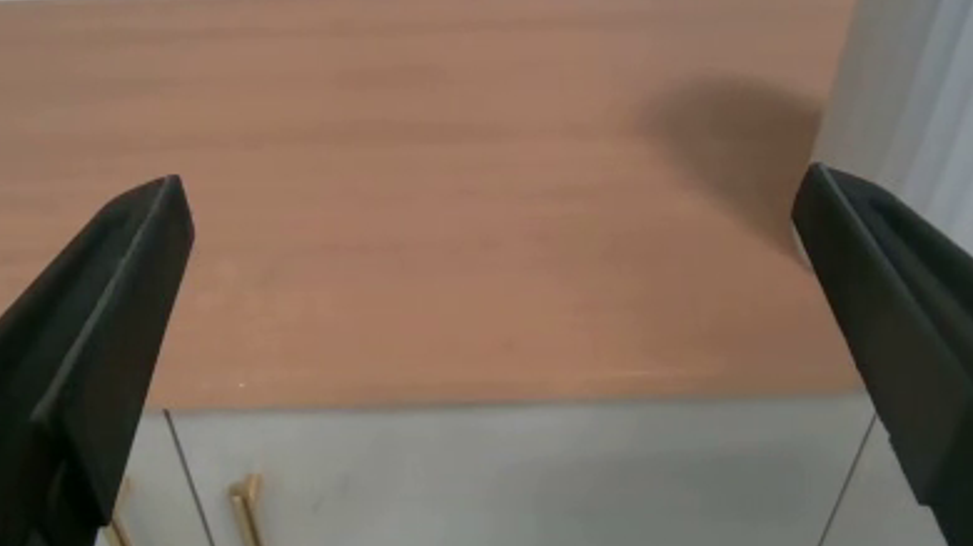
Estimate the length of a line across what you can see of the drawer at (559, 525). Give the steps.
Real span ≈ 39.8 cm
Opposite edges: (213, 535), (827, 519)
Apparent span = √((827 - 213)² + (535 - 519)²) = 614 px
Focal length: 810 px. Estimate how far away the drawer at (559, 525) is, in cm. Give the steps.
Depth = focal length · real span / apparent span = 810 · 39.8 / 614 = 52.5 cm
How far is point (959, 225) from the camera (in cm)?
40.5
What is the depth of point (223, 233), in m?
0.531
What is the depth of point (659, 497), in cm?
50.2
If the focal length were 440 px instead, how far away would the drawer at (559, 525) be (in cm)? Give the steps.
Depth = focal length · real span / apparent span = 440 · 39.8 / 614 = 28.5 cm
